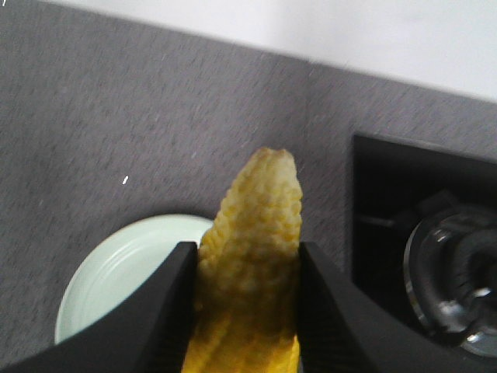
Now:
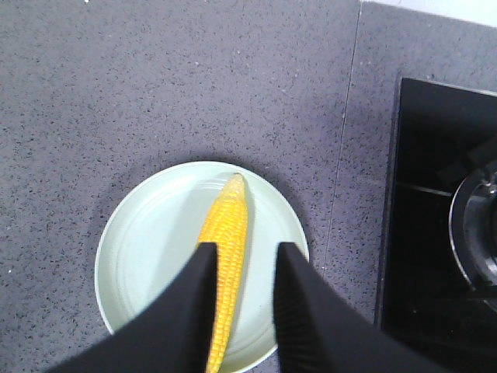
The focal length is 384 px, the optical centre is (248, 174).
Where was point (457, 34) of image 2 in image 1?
[398, 92]
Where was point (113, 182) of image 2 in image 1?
[70, 242]
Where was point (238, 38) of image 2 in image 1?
[197, 94]
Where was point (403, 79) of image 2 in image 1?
[355, 135]
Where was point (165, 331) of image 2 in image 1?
on the gripper
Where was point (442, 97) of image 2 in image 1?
[389, 150]
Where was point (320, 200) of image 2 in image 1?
hidden
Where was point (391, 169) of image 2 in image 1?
[348, 219]
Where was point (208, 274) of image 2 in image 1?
on the gripper
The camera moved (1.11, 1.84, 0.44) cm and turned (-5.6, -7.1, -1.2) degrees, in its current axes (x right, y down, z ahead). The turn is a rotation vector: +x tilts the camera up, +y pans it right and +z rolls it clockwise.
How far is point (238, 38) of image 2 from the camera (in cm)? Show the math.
Match in image 1: (197, 94)
Lens distortion: small
Corrected for the turn = (197, 94) rotated by (5.6, 7.1, 1.2) degrees = (246, 54)
Parallax in y = 54 − 38 = 16 px
Pixels from centre = 54 − 174 = -120 px
Depth = (focal length × move down − pixels from centre × move ahead) / parallax = (384 × 1.84 − (-120) × 0.44) / 16 = (706.56 − (-52.8)) / 16 = 759.36 / 16 = 47.5 cm
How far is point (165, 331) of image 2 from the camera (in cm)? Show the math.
Match in image 1: it moves with the camera, so can't triangulate
Depth ≈ 7.0 cm
